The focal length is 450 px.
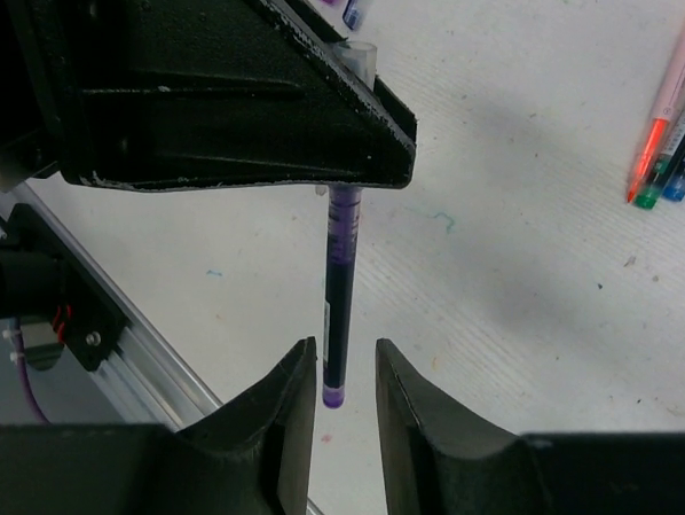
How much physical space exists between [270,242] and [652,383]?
10.41 inches

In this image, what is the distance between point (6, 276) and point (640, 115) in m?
0.489

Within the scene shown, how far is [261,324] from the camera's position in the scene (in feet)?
1.173

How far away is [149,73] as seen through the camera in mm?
105

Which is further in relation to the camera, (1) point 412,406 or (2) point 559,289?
(2) point 559,289

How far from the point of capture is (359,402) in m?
0.321

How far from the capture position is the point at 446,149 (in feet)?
0.957

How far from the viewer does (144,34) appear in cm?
10.0

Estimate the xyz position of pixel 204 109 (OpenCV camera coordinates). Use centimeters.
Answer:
(-3.3, -3.6, 10.9)

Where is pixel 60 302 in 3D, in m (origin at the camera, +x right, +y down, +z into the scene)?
(-0.275, 0.044, 0.438)

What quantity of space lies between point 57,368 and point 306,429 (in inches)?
18.24

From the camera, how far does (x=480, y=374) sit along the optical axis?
284 mm

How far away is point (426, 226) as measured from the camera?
0.298 meters

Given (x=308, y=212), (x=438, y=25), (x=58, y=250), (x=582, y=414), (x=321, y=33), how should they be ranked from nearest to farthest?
(x=321, y=33) < (x=582, y=414) < (x=438, y=25) < (x=308, y=212) < (x=58, y=250)

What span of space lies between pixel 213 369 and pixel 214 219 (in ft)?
0.414

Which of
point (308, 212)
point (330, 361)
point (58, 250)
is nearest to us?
point (330, 361)

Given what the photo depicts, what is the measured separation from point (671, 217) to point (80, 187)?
0.495m

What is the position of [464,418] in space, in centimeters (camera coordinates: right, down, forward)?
(2.2, 2.9, 8.1)

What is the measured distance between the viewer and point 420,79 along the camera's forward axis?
299 mm

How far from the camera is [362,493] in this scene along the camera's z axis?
32.1 cm

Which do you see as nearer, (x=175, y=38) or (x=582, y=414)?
(x=175, y=38)

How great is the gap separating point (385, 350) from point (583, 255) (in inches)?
7.25

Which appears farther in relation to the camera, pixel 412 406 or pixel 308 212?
pixel 308 212
